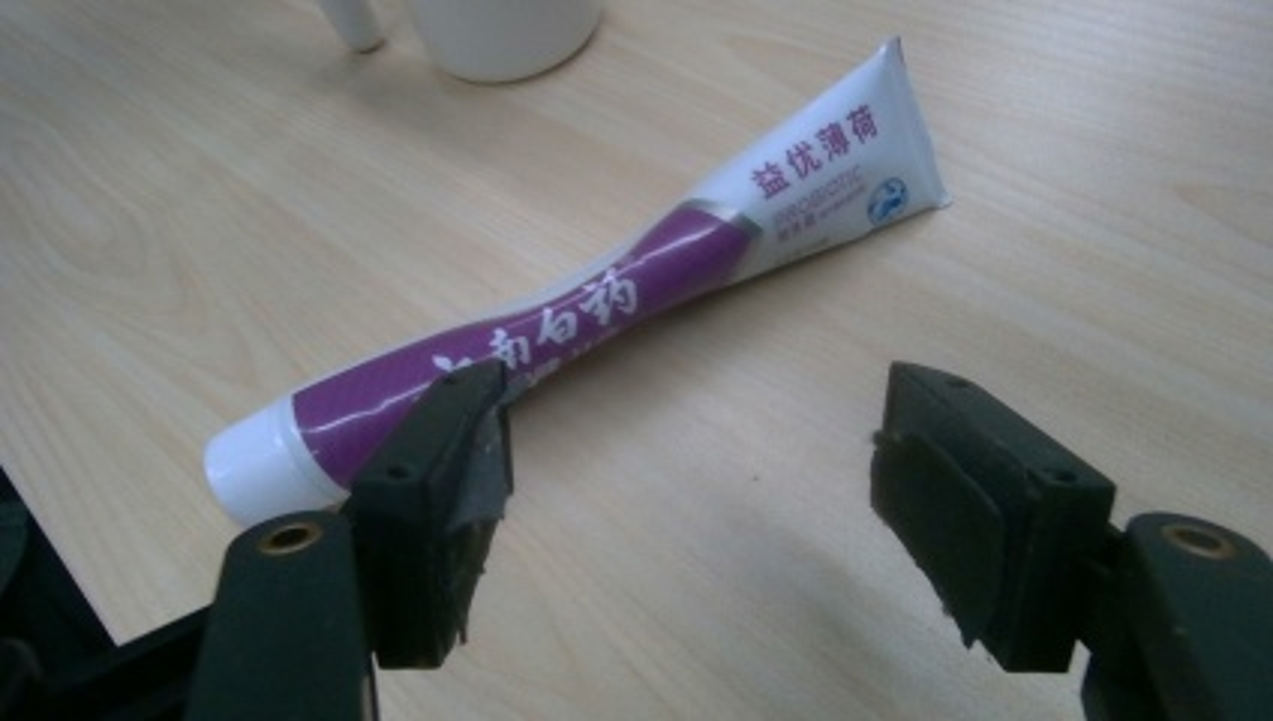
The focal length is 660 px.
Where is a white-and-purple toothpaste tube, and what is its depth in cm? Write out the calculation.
Location: (601, 316)
Endpoints: (237, 520), (919, 121)
Size in pixels = sqrt((919 - 237)**2 + (520 - 121)**2) = 790 px
Real size ~ 18.9 cm
Distance = focal length * real size / size in pixels = 660 * 18.9 / 790 = 15.8 cm
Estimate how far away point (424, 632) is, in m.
0.07
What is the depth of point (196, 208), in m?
0.23
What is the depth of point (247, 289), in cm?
20.9
